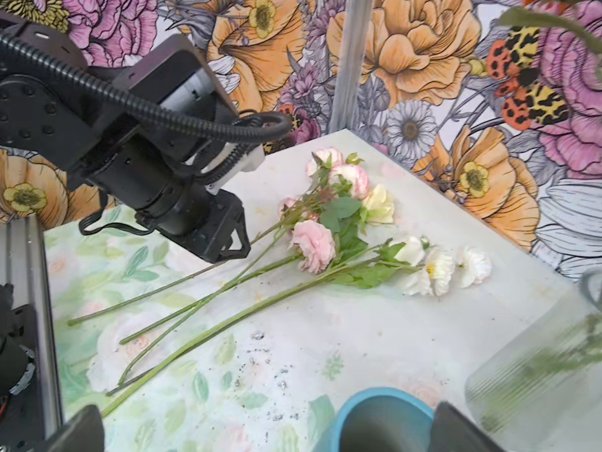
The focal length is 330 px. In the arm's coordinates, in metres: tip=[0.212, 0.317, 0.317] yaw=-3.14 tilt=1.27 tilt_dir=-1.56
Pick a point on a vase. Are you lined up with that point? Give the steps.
Vase: pixel (584, 350)
Spot straight below the gripper: below the image
Offset right in the image ≈ 0.265 m
Offset up in the image ≈ 0.100 m
Image right, in the arm's axes = (cos(yaw), sin(yaw)) = (cos(-3.14), sin(-3.14)) = (-1.000, -0.002)
Image up, in the arm's axes = (-sin(yaw), cos(yaw)) = (0.002, -1.000)
Move = offset right * image right + offset up * image up = 0.265 * (-1.000, -0.002) + 0.100 * (0.002, -1.000) = (-0.265, -0.101) m
Goal = tip + move = (0.212, 0.317) + (-0.265, -0.101) = (-0.053, 0.216) m
Length of the move = sqrt((-0.265)^2 + (-0.101)^2) = 0.284 m
Lined up (within 0.02 m)? 0.284 >= 0.02, so no
